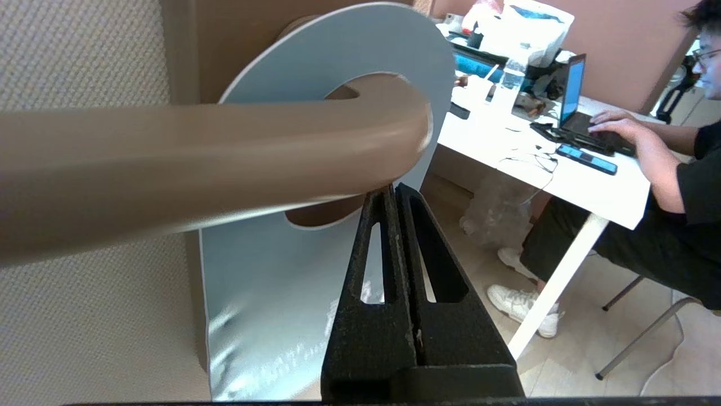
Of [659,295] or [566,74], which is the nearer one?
[566,74]

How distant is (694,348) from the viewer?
56.00 inches

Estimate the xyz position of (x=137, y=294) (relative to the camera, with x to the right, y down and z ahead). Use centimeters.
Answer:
(-9.0, 3.2, 14.6)

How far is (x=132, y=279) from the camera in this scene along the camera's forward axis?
0.141 meters

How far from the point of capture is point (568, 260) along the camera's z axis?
866 millimetres

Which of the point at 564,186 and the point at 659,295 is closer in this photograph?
the point at 564,186

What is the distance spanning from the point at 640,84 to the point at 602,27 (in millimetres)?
270

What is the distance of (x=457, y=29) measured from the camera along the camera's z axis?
57.76 inches

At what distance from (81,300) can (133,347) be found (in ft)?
0.122

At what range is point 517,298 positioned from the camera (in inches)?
55.15

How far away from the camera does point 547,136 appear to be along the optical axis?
969mm

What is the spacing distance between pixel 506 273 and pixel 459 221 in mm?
315

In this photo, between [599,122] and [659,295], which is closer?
[599,122]

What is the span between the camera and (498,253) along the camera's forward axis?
1.687 metres

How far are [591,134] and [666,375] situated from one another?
0.952 metres

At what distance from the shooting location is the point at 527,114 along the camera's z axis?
106.7 cm

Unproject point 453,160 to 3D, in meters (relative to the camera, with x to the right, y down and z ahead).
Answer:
(0.541, -0.314, 2.180)
